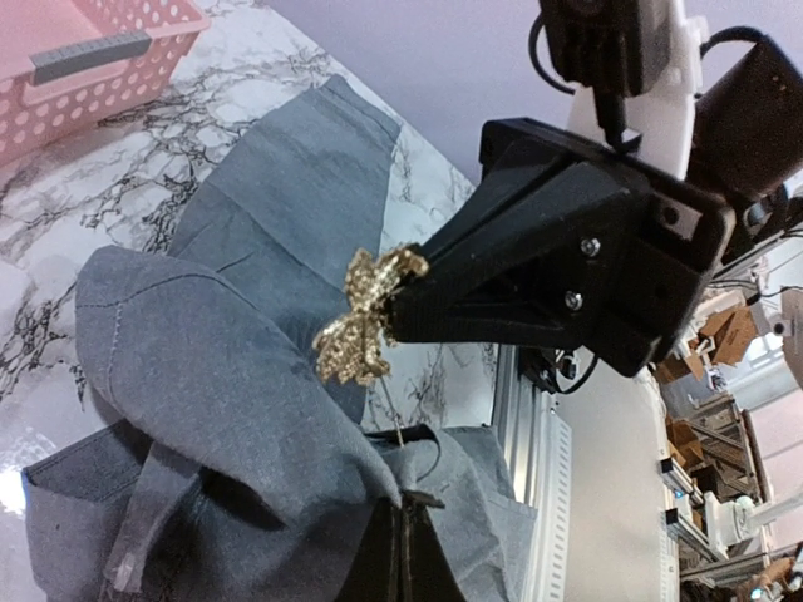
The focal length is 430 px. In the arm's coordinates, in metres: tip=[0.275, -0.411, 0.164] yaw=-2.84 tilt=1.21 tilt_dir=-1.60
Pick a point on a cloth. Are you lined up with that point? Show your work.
Cloth: pixel (232, 501)
Going straight down, the gripper lands at: (251, 529)
Gap right in the picture ≈ -0.009 m
Gap up in the picture ≈ 0.010 m
Picture right, in the arm's axes = (cos(yaw), sin(yaw)) = (cos(-2.84), sin(-2.84)) = (-0.955, -0.297)
Picture up, in the arm's axes = (-sin(yaw), cos(yaw)) = (0.297, -0.955)
Move = gap right × picture right + gap up × picture up = -0.009 × (-0.955, -0.297) + 0.010 × (0.297, -0.955) = (0.012, -0.007) m
Goal = tip + move = (0.275, -0.411) + (0.012, -0.007) = (0.287, -0.418) m
Distance to move = √(0.012² + (-0.007)²) = 0.014 m
Lined up (within 0.02 m)? 0.014 < 0.02, so yes
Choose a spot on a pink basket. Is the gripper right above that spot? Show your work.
Pink basket: pixel (82, 62)
Going straight down, the gripper lands at: (251, 529)
Gap right in the picture ≈ -0.161 m
Gap up in the picture ≈ 0.176 m
Picture right, in the arm's axes = (cos(yaw), sin(yaw)) = (cos(-2.84), sin(-2.84)) = (-0.955, -0.297)
Picture up, in the arm's axes = (-sin(yaw), cos(yaw)) = (0.297, -0.955)
Move = gap right × picture right + gap up × picture up = -0.161 × (-0.955, -0.297) + 0.176 × (0.297, -0.955) = (0.206, -0.120) m
Goal = tip + move = (0.275, -0.411) + (0.206, -0.120) = (0.481, -0.531) m
Distance to move = √(0.206² + (-0.120)²) = 0.238 m
Lined up (within 0.02 m)? 0.238 ≥ 0.02, so no
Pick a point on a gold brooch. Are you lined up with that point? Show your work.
Gold brooch: pixel (346, 345)
Going straight down, the gripper lands at: (251, 529)
Gap right in the picture ≈ -0.022 m, after correcting for the viewing angle (in raw pixels, the point is right of the landing spot)
Gap up in the picture ≈ 0.036 m
Picture right, in the arm's axes = (cos(yaw), sin(yaw)) = (cos(-2.84), sin(-2.84)) = (-0.955, -0.297)
Picture up, in the arm's axes = (-sin(yaw), cos(yaw)) = (0.297, -0.955)
Move = gap right × picture right + gap up × picture up = -0.022 × (-0.955, -0.297) + 0.036 × (0.297, -0.955) = (0.032, -0.028) m
Goal = tip + move = (0.275, -0.411) + (0.032, -0.028) = (0.307, -0.439) m
Distance to move = √(0.032² + (-0.028)²) = 0.043 m
Lined up (within 0.02 m)? 0.043 ≥ 0.02, so no
